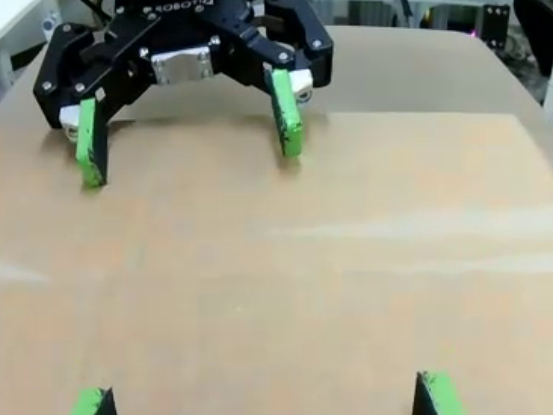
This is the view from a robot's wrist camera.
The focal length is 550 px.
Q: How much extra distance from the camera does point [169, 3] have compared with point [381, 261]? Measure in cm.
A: About 8.4cm.
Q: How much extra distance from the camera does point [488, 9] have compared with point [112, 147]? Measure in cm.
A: About 126.6cm.
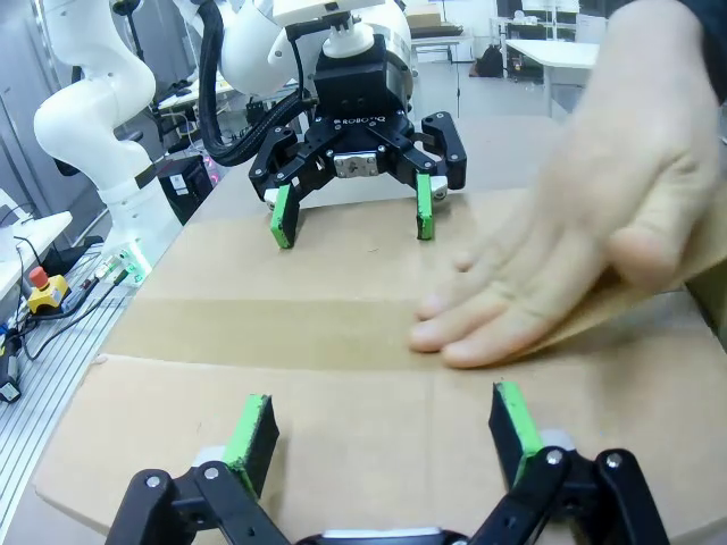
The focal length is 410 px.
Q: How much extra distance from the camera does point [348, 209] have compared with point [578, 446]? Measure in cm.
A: About 17.3cm.
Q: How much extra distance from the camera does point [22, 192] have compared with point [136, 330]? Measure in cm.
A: About 196.4cm.
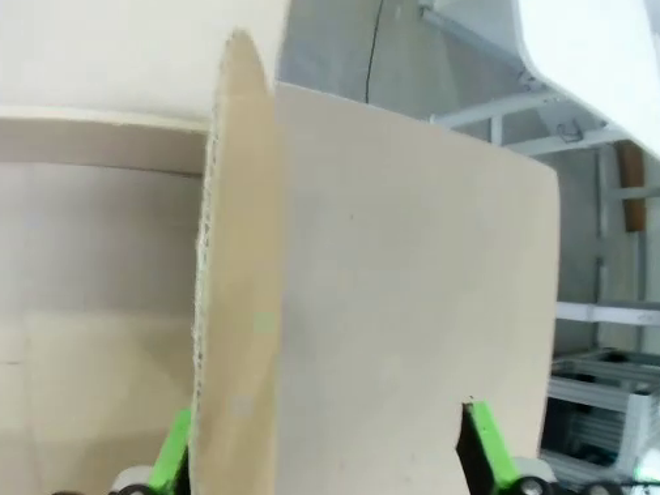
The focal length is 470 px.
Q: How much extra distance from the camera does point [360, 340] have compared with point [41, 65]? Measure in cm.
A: About 12.7cm.
